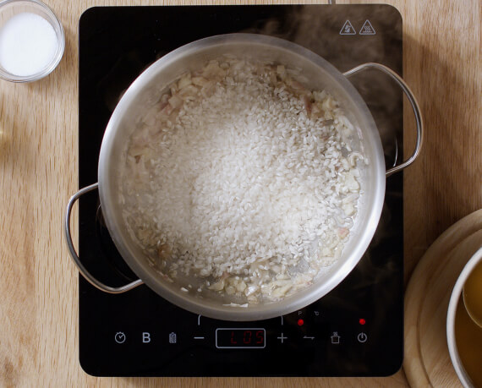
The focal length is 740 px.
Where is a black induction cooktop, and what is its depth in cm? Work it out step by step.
Position in the image: (203, 340)
Endpoints: (228, 8), (249, 375)
Size in pixels = sqrt((249 - 228)**2 + (375 - 8)**2) = 368 px
Physical size ~ 34.1 cm
Distance = focal length * physical size / size in pixels = 740 * 34.1 / 368 = 68.6 cm
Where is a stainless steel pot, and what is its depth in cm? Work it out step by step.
Position in the image: (318, 82)
Endpoints: (67, 232), (414, 102)
Size in pixels = sqrt((414 - 67)**2 + (232 - 102)**2) = 371 px
Physical size ~ 32.1 cm
Distance = focal length * physical size / size in pixels = 740 * 32.1 / 371 = 64.0 cm
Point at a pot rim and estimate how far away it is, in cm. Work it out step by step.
Position in the image: (301, 294)
Endpoints: (177, 51), (296, 309)
Size in pixels = sqrt((296 - 177)**2 + (309 - 51)**2) = 284 px
Physical size ~ 24.5 cm
Distance = focal length * physical size / size in pixels = 740 * 24.5 / 284 = 63.8 cm
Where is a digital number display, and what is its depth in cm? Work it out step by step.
Position in the image: (240, 338)
Endpoints: (216, 338), (265, 338)
Size in pixels = 265 - 216 = 49 px
Physical size ~ 4.5 cm
Distance = focal length * physical size / size in pixels = 740 * 4.5 / 49 = 68.0 cm
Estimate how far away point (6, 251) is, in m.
0.714
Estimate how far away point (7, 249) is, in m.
0.714
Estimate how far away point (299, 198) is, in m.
0.668
